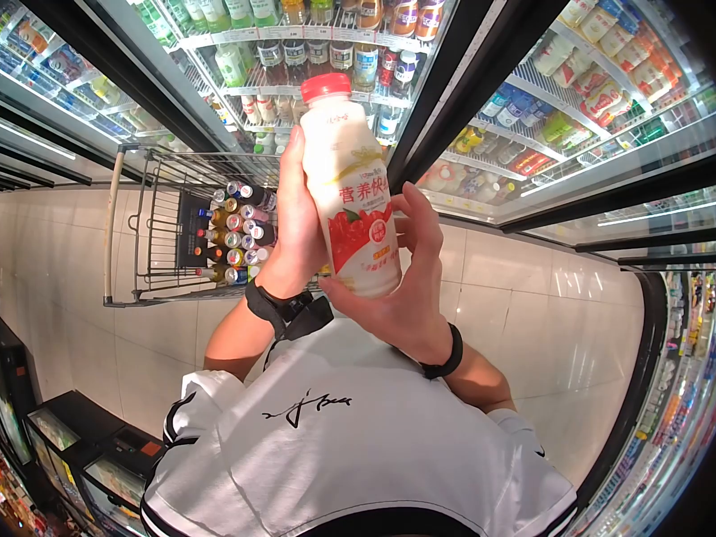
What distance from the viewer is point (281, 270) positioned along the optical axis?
0.256 m

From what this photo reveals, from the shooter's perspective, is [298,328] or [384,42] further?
[384,42]

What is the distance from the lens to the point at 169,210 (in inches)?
28.24

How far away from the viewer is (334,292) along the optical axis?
0.236 metres

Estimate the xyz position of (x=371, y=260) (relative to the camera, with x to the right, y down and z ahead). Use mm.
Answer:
(11, -6, 229)

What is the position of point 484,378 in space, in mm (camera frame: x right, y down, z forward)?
(177, 150, 329)

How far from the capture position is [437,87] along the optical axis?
38.7 cm

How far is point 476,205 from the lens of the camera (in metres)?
1.180

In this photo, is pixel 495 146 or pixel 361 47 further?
pixel 495 146

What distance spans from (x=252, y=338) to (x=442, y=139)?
54.5 cm

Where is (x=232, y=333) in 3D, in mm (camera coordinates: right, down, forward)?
(-159, 85, 319)

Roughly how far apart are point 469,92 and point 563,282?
12.981 feet

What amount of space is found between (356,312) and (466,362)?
190 millimetres

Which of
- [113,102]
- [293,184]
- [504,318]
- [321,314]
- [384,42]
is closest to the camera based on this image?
[293,184]

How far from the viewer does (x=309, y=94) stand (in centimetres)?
18.3

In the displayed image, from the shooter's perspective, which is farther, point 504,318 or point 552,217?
point 504,318

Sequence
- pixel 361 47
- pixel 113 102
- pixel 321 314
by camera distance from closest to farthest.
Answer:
pixel 321 314 → pixel 361 47 → pixel 113 102

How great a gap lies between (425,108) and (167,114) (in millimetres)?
614

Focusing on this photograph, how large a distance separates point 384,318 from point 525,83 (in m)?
0.706

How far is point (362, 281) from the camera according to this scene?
0.238 metres

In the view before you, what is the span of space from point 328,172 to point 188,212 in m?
0.818

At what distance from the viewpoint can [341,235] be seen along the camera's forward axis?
0.722 ft

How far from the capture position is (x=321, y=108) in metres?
0.185
